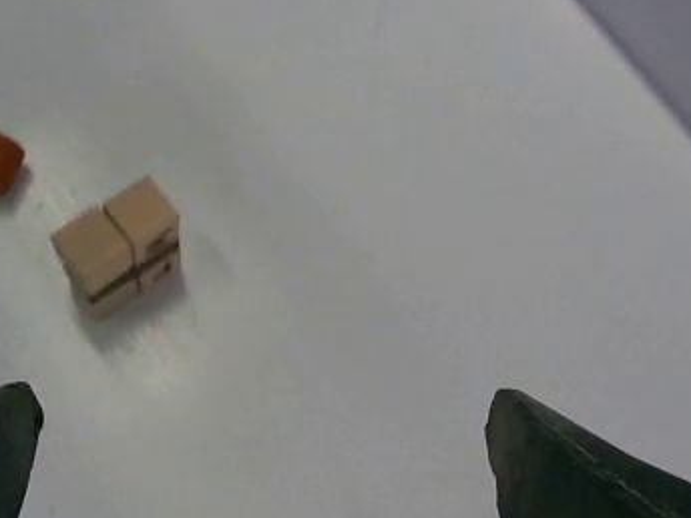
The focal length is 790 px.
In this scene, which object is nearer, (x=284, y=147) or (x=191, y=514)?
(x=191, y=514)

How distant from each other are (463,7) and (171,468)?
389mm

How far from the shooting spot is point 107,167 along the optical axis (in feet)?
1.62

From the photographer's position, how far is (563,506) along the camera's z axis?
10.9cm

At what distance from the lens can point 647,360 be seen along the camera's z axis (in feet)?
1.71

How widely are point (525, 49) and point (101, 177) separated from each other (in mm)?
318

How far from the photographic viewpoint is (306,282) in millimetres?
494

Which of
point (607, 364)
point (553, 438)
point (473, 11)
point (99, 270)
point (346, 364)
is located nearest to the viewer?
point (553, 438)

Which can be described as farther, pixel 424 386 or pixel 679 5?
pixel 679 5

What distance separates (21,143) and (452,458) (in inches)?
13.04

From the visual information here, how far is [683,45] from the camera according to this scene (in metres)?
0.56

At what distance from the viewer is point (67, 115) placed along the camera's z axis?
1.648 feet

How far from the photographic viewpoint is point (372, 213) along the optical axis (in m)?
0.52

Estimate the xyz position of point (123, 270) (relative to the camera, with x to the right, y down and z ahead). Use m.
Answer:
(-0.120, 0.006, 0.420)

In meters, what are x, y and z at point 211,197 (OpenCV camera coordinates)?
(-0.086, -0.039, 0.502)

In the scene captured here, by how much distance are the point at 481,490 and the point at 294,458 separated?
11.3 centimetres

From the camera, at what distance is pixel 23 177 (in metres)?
0.48

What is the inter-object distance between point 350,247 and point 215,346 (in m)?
0.11

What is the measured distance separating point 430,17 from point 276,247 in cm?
21.8

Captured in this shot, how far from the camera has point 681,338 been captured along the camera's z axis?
531 millimetres

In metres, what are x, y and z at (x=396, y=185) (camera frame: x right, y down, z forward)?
(0.033, -0.048, 0.531)

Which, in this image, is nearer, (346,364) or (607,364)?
(346,364)

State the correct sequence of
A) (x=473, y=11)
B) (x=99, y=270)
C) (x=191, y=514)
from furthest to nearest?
(x=473, y=11) > (x=191, y=514) > (x=99, y=270)
